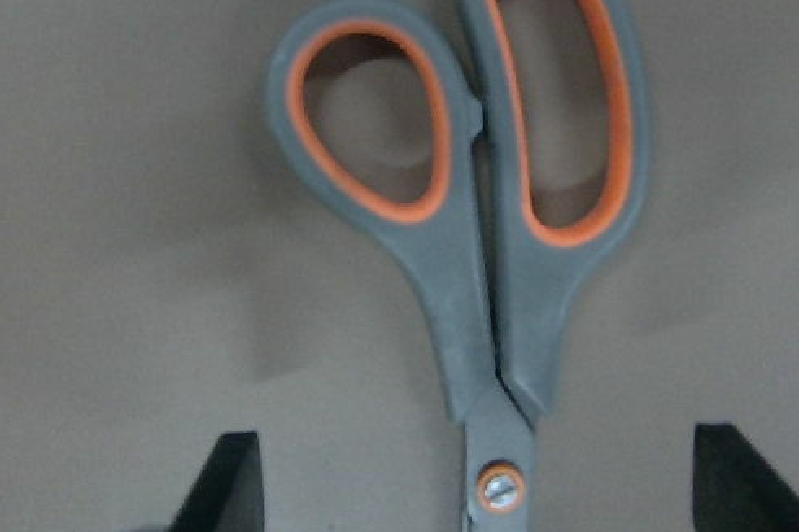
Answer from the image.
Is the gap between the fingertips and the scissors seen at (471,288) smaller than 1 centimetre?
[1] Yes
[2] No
2
